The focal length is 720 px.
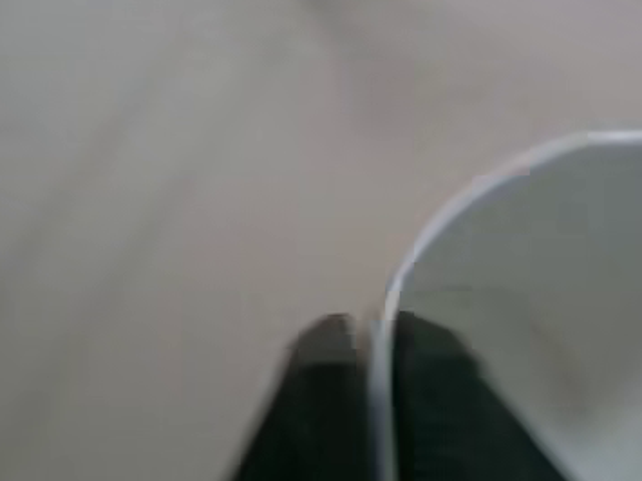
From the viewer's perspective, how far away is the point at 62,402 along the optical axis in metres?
0.162

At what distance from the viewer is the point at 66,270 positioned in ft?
0.551

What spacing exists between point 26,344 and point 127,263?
0.100ft

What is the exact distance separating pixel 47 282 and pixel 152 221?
2.9cm

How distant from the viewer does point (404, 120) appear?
0.585 feet

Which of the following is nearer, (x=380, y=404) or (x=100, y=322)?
(x=380, y=404)

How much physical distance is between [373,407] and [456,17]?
13.4 cm

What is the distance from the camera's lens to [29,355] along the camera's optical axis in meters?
0.164

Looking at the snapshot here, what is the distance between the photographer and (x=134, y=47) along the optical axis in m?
0.178

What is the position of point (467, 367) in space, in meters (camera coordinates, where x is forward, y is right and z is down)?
(0.076, 0.016, 0.014)

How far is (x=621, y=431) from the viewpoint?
126 millimetres

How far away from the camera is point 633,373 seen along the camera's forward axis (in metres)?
0.123

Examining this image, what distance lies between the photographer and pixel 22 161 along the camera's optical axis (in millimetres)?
172

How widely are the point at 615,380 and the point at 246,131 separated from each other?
10.0 cm

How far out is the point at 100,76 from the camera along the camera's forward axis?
0.176 metres

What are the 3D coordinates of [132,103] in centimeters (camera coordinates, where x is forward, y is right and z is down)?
(17.5, -4.7, -3.4)

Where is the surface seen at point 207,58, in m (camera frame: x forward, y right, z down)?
(0.178, -0.029, -0.045)

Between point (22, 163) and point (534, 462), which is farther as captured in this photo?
point (22, 163)

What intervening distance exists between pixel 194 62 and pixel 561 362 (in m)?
0.111

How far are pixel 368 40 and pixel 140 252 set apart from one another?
7.7cm
